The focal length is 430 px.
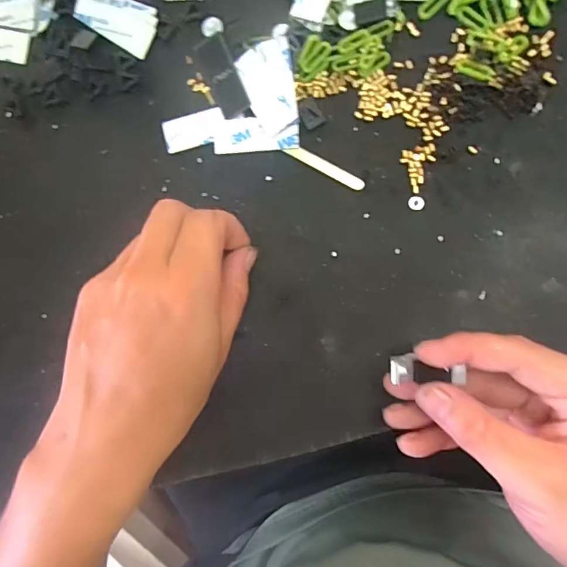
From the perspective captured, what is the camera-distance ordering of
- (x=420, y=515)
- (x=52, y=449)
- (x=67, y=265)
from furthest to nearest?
(x=420, y=515) > (x=67, y=265) > (x=52, y=449)

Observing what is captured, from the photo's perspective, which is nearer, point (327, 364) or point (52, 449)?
point (52, 449)

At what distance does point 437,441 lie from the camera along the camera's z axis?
0.230 m

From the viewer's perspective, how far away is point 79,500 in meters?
0.190

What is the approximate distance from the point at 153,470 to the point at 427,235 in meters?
0.195

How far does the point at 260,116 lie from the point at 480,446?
21.4cm

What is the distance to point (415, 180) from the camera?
24.8cm

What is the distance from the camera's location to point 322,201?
25.7 cm

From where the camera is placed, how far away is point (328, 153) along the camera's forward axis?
0.840 ft

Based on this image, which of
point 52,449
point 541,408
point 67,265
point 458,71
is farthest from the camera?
point 67,265

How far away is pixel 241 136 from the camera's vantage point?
0.259 m

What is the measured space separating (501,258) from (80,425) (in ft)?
0.782

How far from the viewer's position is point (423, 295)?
25.2 centimetres

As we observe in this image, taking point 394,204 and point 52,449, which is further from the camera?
point 394,204

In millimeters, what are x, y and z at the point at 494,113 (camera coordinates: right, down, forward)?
(120, -96, 241)

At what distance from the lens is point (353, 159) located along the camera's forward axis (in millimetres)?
254

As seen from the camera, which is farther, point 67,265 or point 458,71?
point 67,265

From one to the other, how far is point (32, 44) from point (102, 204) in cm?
11.0

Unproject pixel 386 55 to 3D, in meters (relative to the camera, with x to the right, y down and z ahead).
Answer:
(0.060, -0.132, 0.247)

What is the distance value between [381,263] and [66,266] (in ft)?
0.683

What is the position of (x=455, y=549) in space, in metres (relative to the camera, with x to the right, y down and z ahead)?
(0.120, 0.185, 0.297)

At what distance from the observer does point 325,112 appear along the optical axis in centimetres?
25.4

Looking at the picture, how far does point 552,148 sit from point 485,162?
0.119 ft
